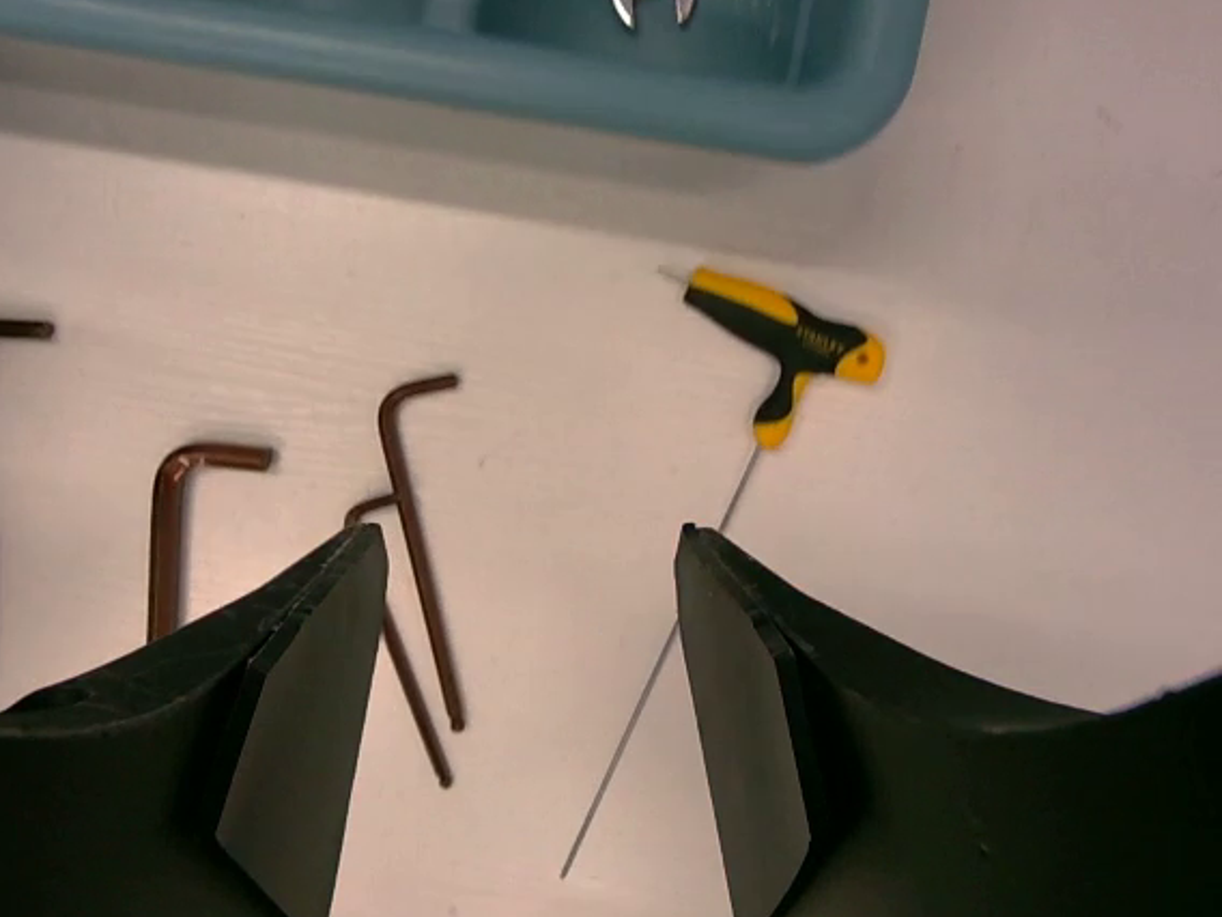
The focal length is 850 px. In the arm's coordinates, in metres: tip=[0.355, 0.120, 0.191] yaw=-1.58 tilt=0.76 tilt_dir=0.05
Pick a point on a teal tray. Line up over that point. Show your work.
Teal tray: pixel (478, 9)
Spot straight below the gripper: (561, 434)
Gap right in the picture ≈ -0.025 m
Gap up in the picture ≈ 0.142 m
Picture right, in the arm's axes = (cos(yaw), sin(yaw)) = (cos(-1.58), sin(-1.58)) = (-0.009, -1.000)
Picture up, in the arm's axes = (-sin(yaw), cos(yaw)) = (1.000, -0.009)
Move = gap right × picture right + gap up × picture up = -0.025 × (-0.009, -1.000) + 0.142 × (1.000, -0.009) = (0.142, 0.024) m
Goal = tip + move = (0.355, 0.120) + (0.142, 0.024) = (0.497, 0.144) m
Distance to move = √(0.142² + 0.024²) = 0.144 m
Lined up to begin with (within 0.02 m)? 0.144 ≥ 0.02, so no
